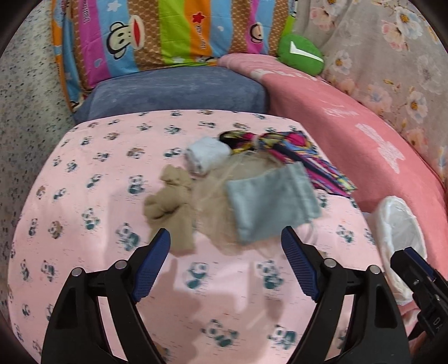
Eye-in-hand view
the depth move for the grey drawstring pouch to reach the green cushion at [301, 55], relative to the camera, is farther
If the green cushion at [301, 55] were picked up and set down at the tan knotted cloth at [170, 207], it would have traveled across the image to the left.
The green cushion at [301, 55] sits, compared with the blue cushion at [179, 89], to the right in the photo.
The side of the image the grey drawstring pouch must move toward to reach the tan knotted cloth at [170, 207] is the left.
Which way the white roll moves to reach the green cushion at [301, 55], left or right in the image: right.
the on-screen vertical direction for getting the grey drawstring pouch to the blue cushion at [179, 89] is up
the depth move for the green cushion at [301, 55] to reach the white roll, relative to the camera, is closer
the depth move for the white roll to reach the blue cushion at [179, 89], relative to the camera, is farther
